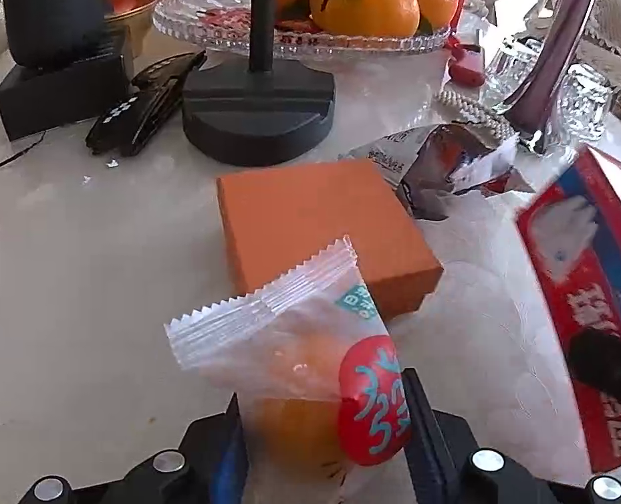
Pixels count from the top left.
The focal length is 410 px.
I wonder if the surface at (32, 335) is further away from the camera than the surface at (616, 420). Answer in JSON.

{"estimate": true}

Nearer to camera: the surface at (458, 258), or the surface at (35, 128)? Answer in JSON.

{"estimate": "surface at (458, 258)"}

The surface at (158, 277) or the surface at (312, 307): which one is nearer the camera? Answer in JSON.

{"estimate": "surface at (312, 307)"}

